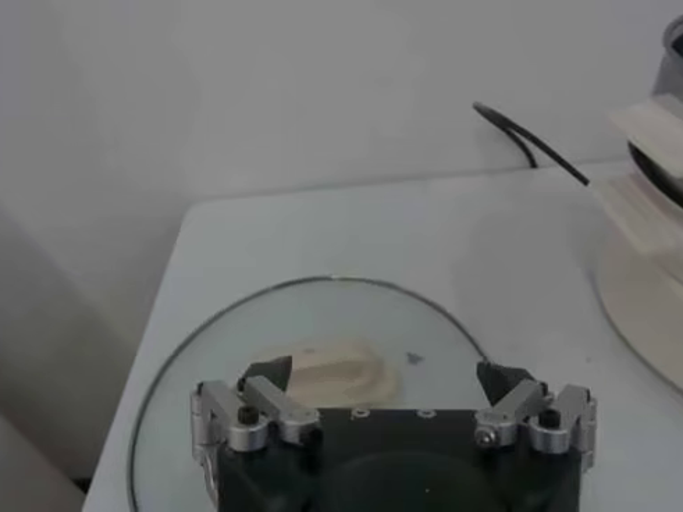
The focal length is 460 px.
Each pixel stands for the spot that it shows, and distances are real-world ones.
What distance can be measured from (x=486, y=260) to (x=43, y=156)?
51.5cm

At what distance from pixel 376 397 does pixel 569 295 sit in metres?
0.225

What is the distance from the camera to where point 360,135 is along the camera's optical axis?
554 millimetres

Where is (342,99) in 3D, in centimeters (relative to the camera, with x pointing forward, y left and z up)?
(52.5, -0.2, 17.9)

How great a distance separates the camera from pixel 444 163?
584mm

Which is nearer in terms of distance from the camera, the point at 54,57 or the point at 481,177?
the point at 54,57

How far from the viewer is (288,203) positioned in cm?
57.1

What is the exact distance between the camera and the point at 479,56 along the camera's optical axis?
503mm

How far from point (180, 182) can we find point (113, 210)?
0.097 metres

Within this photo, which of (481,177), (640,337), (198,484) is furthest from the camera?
(481,177)

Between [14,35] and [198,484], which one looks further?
[14,35]

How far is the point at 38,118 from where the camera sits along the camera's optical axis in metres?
0.516

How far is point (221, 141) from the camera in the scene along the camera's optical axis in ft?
1.794

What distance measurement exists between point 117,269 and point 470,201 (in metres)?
0.486

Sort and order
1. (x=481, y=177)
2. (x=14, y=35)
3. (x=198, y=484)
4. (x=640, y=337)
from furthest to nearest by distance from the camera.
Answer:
(x=481, y=177), (x=14, y=35), (x=640, y=337), (x=198, y=484)

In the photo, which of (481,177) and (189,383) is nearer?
(189,383)

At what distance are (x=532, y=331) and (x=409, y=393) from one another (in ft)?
0.421

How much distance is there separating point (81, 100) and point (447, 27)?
1.324ft

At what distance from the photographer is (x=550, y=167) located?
0.592m

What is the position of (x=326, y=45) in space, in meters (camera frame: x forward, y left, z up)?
(0.487, 0.016, 0.224)

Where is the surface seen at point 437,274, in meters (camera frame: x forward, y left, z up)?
(0.457, -0.097, -0.019)

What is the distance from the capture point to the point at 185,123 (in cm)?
53.0

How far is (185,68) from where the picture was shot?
0.493m
